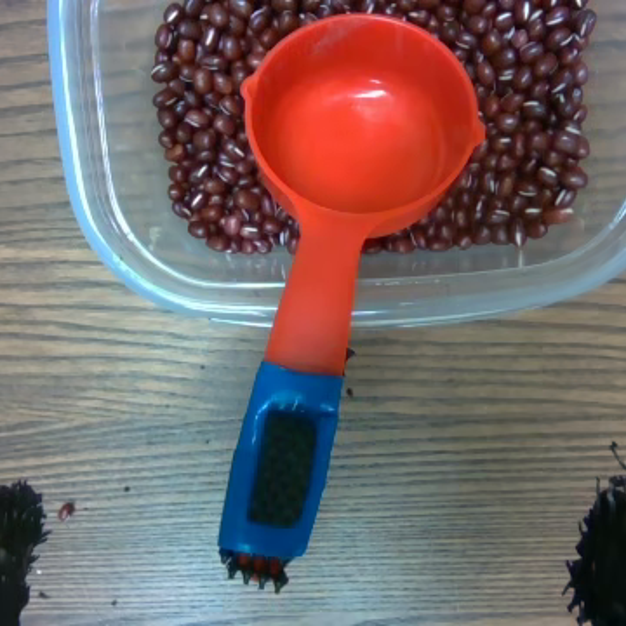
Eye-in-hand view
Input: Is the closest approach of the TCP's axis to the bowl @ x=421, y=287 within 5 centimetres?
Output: Yes
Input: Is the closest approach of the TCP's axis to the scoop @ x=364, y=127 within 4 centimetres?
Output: No
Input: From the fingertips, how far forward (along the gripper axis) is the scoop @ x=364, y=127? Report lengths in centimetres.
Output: Close to 10.2 centimetres.
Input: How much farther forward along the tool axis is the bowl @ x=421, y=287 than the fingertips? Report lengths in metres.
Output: 0.070 metres from the fingertips.
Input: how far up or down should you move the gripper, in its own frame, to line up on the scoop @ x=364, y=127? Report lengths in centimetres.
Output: It's 5.1 centimetres up.
